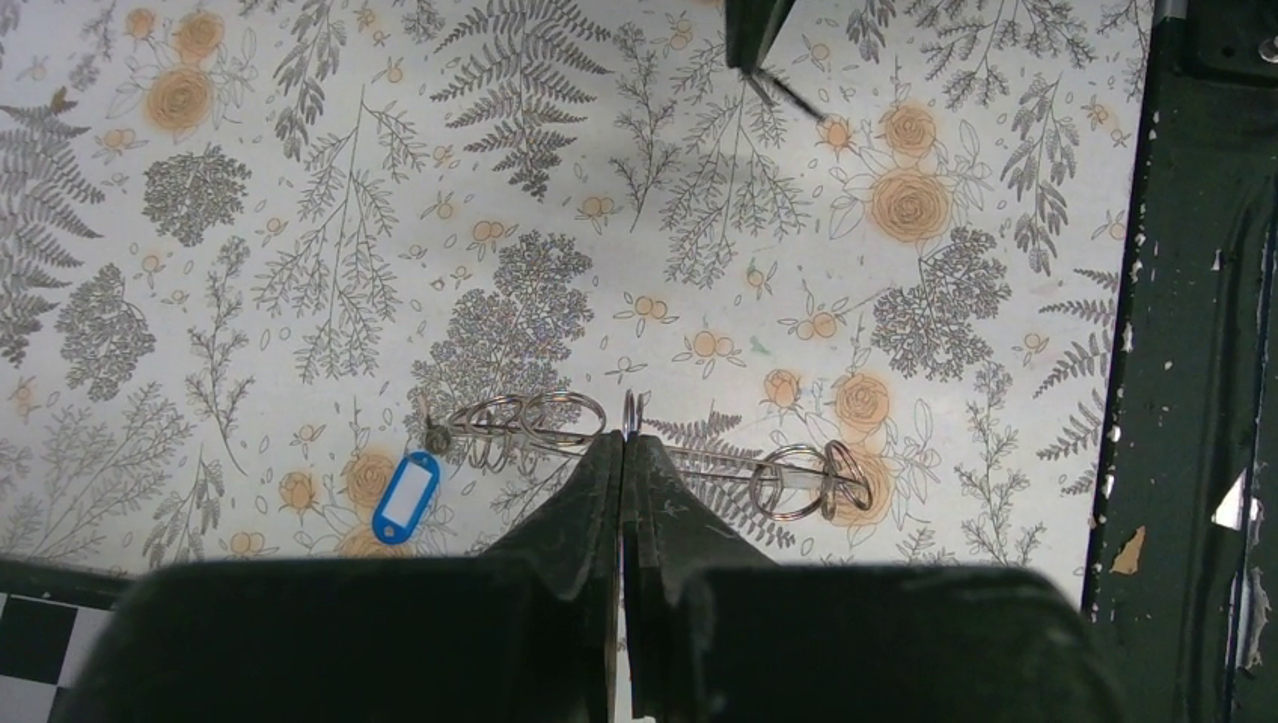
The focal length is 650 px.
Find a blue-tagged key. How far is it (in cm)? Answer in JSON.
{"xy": [406, 497], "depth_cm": 32.3}
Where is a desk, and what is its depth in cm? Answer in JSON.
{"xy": [226, 183], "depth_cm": 35.9}
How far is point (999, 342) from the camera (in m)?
0.319
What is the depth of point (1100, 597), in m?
0.297
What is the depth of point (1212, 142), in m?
0.326
